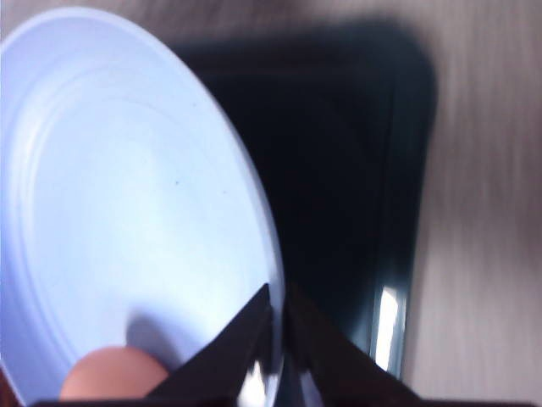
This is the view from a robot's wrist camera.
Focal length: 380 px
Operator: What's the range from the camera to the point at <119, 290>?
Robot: 17.7cm.
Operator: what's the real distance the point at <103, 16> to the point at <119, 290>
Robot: Around 11.4cm.
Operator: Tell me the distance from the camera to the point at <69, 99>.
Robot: It's 16.4cm away.
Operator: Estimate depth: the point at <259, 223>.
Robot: Somewhere near 10.4cm.
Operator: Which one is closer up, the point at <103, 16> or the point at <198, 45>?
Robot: The point at <103, 16> is nearer the lens.
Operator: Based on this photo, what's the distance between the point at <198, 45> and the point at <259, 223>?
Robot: I'd say 10.4cm.
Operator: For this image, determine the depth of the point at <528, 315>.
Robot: Maybe 12.0cm.
